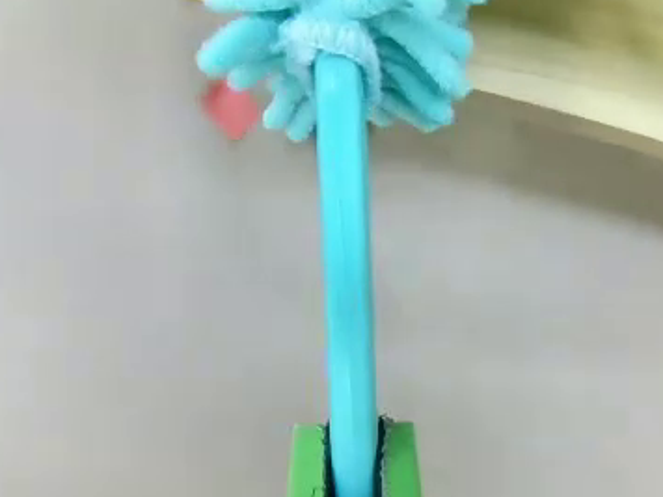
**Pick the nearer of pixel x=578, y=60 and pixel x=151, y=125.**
pixel x=578, y=60

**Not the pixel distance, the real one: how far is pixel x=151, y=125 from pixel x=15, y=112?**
0.097 meters

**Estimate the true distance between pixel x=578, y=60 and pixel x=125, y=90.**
0.276 meters

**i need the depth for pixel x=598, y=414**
0.335 meters

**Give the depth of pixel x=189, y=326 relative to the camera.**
0.363 meters

